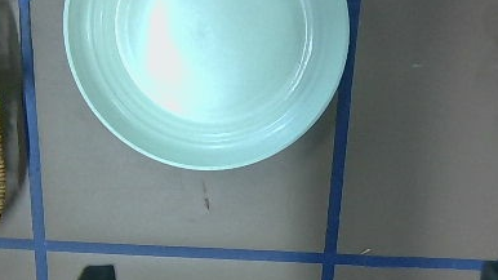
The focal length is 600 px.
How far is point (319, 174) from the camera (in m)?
0.473
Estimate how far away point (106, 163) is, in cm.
47.4
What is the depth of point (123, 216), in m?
0.487
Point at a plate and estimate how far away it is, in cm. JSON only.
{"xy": [208, 27], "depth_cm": 43.4}
